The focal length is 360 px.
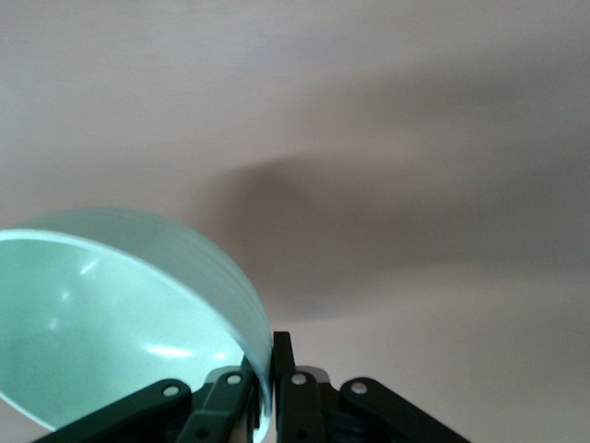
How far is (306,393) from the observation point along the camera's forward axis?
11.0 centimetres

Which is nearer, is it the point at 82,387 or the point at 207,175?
the point at 82,387

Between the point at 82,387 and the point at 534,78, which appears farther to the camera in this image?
the point at 534,78

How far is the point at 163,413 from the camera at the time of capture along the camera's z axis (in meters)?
0.10

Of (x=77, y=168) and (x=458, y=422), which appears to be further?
(x=458, y=422)

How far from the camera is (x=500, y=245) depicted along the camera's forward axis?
0.781ft

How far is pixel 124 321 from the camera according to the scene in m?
0.18

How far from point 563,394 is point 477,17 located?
29.1cm

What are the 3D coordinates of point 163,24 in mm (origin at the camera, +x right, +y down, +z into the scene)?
(-78, -116, 207)

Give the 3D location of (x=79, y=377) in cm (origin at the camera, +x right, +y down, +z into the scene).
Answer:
(-10.4, 7.4, 16.9)

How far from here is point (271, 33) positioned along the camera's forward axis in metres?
0.20

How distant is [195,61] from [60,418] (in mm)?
198

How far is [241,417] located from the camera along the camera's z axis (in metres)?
0.10

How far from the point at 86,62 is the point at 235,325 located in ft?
0.68

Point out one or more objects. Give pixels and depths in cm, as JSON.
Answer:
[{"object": "bowl", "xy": [121, 324], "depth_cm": 18.1}]

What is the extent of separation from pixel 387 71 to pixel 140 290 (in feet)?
0.59

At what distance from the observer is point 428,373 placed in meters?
0.29

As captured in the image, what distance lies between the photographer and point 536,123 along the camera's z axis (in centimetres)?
20.3
